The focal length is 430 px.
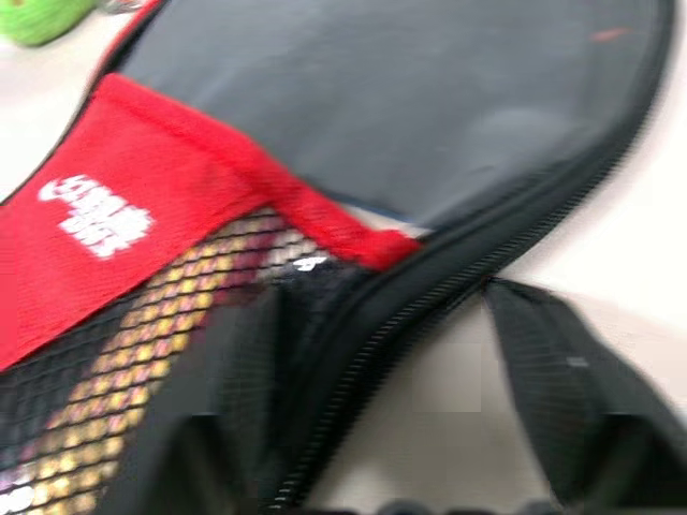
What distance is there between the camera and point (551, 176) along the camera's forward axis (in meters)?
0.100

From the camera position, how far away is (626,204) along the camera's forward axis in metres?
0.101

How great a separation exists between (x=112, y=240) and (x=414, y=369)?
3.66 inches

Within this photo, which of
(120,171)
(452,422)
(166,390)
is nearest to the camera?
(166,390)

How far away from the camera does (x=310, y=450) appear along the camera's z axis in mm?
88

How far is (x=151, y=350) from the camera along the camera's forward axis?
10.0cm

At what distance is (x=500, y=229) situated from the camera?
3.82 inches

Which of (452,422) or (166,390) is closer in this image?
(166,390)

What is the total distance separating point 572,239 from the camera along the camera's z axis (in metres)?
0.100

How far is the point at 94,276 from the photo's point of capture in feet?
0.388

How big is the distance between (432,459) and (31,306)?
117 mm

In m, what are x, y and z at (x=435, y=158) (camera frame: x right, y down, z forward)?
(0.026, -0.026, 0.109)

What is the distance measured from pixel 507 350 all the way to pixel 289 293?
0.160ft

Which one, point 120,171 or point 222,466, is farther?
point 120,171

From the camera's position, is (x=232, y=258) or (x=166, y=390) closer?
(x=166, y=390)

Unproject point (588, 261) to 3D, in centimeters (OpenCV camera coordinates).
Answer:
(5.9, 0.1, 9.8)

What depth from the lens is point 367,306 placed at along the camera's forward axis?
9.1 cm

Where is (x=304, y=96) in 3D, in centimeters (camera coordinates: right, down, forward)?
(-1.0, -5.0, 13.0)

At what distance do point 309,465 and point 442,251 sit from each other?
2.10 inches

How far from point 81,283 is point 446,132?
10.9cm

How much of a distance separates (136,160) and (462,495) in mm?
132

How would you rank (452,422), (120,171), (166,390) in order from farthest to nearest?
1. (120,171)
2. (452,422)
3. (166,390)

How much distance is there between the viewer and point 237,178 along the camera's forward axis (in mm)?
114
